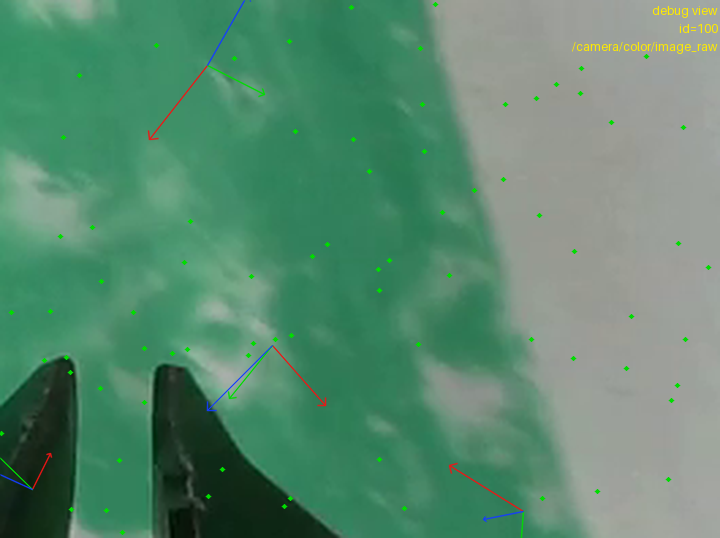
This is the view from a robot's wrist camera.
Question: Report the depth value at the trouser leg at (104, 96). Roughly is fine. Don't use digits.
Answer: Two hundred ninety-five millimetres.

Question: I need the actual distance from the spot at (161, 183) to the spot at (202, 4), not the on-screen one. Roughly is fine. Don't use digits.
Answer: Fifty-four millimetres.

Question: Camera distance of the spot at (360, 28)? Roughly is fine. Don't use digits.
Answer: Three hundred sixteen millimetres.

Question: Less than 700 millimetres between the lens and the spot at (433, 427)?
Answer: Yes.

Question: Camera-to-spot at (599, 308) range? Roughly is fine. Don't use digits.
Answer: Three hundred twenty-seven millimetres.

